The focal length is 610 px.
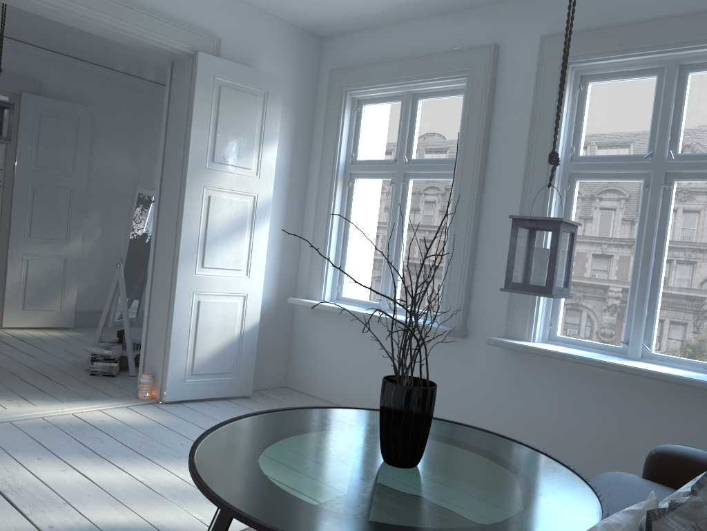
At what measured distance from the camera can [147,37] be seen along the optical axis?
377 cm

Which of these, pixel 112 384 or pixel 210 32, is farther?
pixel 112 384

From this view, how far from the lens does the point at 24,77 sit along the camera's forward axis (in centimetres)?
603

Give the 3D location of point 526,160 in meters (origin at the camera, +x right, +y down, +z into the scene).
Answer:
(1.02, -0.68, 3.60)

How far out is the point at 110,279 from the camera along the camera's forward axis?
695 centimetres

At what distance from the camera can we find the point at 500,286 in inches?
148

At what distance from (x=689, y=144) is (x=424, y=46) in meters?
1.86

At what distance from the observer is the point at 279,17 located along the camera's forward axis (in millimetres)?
4527

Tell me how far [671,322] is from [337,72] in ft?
9.59

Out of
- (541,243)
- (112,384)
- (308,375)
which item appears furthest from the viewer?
(308,375)

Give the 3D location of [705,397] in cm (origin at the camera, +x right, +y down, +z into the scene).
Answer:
(173, 59, 300)

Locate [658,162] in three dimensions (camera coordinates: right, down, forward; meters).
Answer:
(1.60, -0.60, 3.21)

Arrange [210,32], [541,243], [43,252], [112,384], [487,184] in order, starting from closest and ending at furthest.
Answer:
1. [541,243]
2. [487,184]
3. [210,32]
4. [112,384]
5. [43,252]

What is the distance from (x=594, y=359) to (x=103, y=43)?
5.06 metres

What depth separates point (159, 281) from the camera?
4208 mm

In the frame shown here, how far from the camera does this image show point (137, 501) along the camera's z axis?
8.62 feet

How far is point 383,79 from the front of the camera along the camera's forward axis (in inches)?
172

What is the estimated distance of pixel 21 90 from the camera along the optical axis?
6021 millimetres

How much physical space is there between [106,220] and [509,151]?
4.84 meters

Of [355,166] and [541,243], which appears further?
[355,166]

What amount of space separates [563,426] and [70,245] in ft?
17.2

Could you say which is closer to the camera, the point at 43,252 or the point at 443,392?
the point at 443,392

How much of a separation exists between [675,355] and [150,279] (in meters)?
3.32
